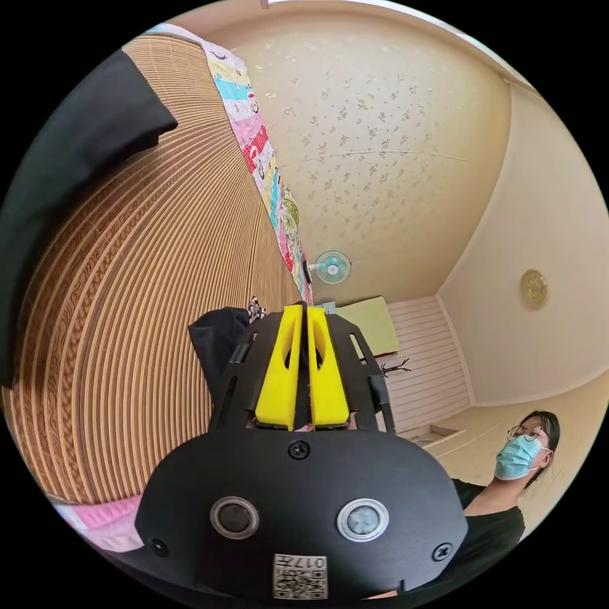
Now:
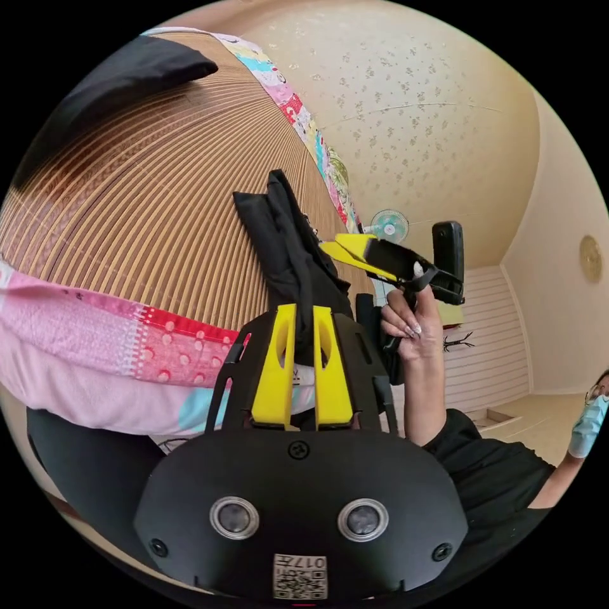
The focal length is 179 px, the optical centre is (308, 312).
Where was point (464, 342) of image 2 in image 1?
[401, 367]
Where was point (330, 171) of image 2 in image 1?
[282, 215]
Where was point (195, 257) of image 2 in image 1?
[176, 410]
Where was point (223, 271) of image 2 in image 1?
[196, 407]
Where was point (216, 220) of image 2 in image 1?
[181, 362]
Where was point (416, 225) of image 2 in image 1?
[358, 264]
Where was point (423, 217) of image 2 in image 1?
[365, 257]
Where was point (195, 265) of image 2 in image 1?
[178, 416]
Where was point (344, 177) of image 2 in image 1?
[295, 219]
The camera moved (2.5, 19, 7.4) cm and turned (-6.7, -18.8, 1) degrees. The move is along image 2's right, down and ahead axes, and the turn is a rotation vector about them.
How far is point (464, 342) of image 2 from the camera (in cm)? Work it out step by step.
In image 1: (401, 367)
Lens distortion: too large to triangulate
Depth by eye ≈ 267.8 cm
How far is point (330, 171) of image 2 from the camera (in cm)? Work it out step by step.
In image 1: (282, 215)
Lens distortion: too large to triangulate
Depth by eye ≈ 124.1 cm
